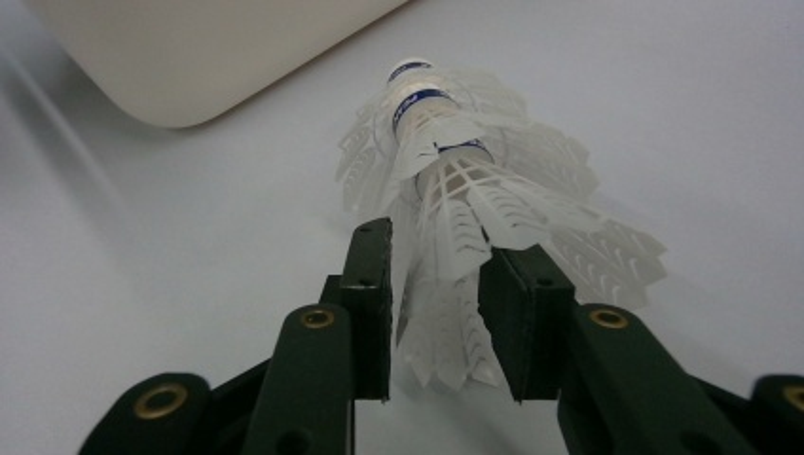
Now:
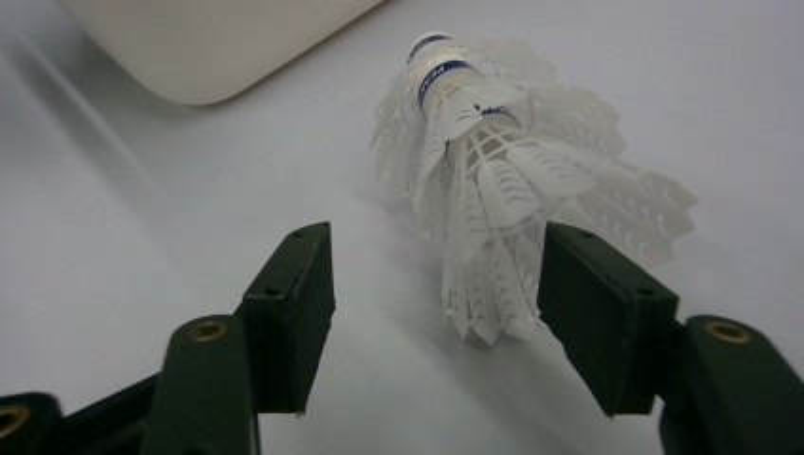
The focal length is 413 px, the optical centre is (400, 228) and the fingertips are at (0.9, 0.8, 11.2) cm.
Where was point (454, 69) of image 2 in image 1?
[428, 97]
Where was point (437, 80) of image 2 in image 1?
[410, 109]
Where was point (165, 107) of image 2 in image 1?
[145, 129]
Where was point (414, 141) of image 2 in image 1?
[387, 171]
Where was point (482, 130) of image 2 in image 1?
[450, 164]
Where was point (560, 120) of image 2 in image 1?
[533, 153]
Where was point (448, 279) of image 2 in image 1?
[409, 324]
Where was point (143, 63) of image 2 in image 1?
[117, 87]
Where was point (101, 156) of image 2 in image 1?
[76, 180]
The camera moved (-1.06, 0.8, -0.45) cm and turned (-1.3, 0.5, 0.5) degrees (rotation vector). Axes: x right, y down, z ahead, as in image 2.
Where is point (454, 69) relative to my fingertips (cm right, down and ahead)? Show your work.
Same point in image 1: (428, 97)
Lens distortion: small
Corrected for the turn = (428, 97) rotated by (1.3, -0.5, -0.5) degrees = (423, 86)
Shift in x = 423 − 454 = -31 px
Pixels from centre = 423 − 400 = 23 px
Depth = (focal length × move right − pixels from centre × move ahead) ÷ shift = (413 × (-1.06) − 23 × (-0.45)) ÷ (-31) = (-437.78 − (-10.35)) ÷ (-31) = -427.43 ÷ (-31) = 13.8 cm
Right of the camera = (x − centre x) × depth ÷ focal length = (454 − 400) × 13.8 ÷ 413 = 1.8 cm
Down from the camera = (y − centre y) × depth ÷ focal length = (69 − 228) × 13.8 ÷ 413 = -5.3 cm
From the fingertips = (right, down, depth) − fingertips = (1.8, -5.3, 13.8) − (0.9, 0.8, 11.2) = (0.9, -6.1, 2.6) cm
Would closing now pinch that exact spot? no
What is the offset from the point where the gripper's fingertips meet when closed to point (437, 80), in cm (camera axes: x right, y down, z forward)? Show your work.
Same point in image 1: (410, 109)
Lens distortion: small
Corrected for the turn = (410, 109) rotated by (1.3, -0.5, -0.5) degrees = (405, 99)
Shift in x = 405 − 437 = -32 px
Pixels from centre = 405 − 400 = 5 px
Depth = (focal length × move right − pixels from centre × move ahead) ÷ shift = (413 × (-1.06) − 5 × (-0.45)) ÷ (-32) = (-437.78 − (-2.25)) ÷ (-32) = -435.53 ÷ (-32) = 13.6 cm
Right of the camera = (x − centre x) × depth ÷ focal length = (437 − 400) × 13.6 ÷ 413 = 1.2 cm
Down from the camera = (y − centre y) × depth ÷ focal length = (80 − 228) × 13.6 ÷ 413 = -4.9 cm
From the fingertips = (right, down, depth) − fingertips = (1.2, -4.9, 13.6) − (0.9, 0.8, 11.2) = (0.3, -5.7, 2.4) cm
Would closing now pinch that exact spot? no
